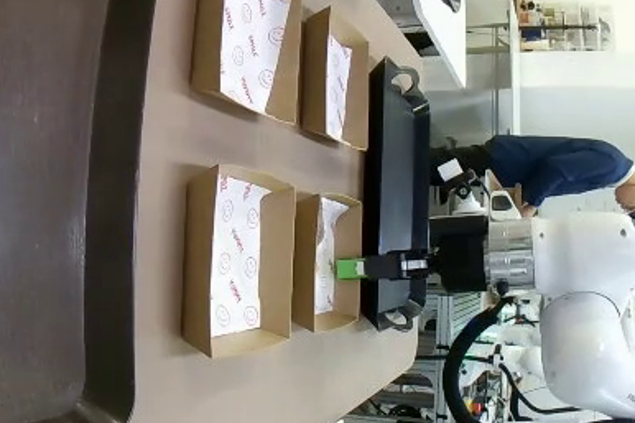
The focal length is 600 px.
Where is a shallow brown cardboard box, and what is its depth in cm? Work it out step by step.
Position in the image: (277, 204)
Opposite edges: (235, 353), (242, 168)
Span in pixels = √((242 − 235)² + (353 − 168)²) = 185 px
Physical span ≈ 15.7 cm
Distance from the camera = focal length × physical span / span in pixels = 600 × 15.7 / 185 = 50.9 cm
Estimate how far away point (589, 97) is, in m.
3.929
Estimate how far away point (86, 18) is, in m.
0.307
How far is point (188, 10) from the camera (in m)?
0.411
